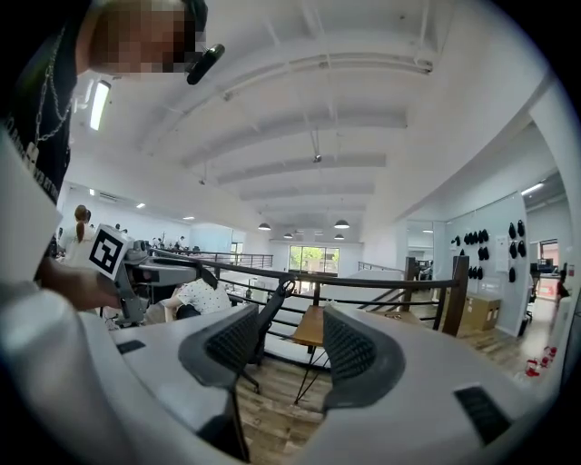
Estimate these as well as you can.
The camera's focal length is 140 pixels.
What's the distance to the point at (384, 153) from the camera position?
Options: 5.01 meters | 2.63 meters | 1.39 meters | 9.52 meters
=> 2.63 meters
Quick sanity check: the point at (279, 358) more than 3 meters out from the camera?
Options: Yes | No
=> No
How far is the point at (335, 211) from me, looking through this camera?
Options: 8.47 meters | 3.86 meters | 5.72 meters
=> 5.72 meters
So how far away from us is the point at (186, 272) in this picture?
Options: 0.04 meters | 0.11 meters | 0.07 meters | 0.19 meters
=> 0.19 meters
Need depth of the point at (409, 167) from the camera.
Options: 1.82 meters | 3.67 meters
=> 1.82 meters
